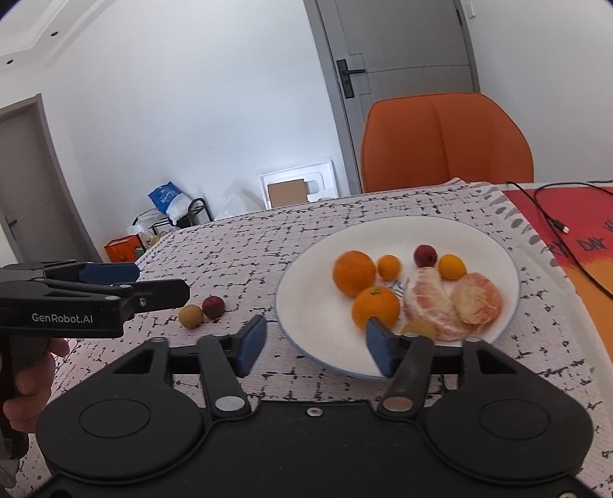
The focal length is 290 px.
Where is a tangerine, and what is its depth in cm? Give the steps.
Pixel: (354, 272)
Edge pixels: (335, 284), (371, 260)
Span in the image = √((371 − 335)² + (284 − 260)²) = 43 px
Real span ≈ 4.0 cm
Depth = focal length × real span / span in the image = 290 × 4.0 / 43 = 27.0 cm
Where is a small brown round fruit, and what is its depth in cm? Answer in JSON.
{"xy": [190, 315], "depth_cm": 28.3}
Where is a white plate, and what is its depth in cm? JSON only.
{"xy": [313, 312], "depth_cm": 24.8}
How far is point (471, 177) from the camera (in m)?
0.672
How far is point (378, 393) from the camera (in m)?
0.178
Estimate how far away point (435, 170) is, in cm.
68.5
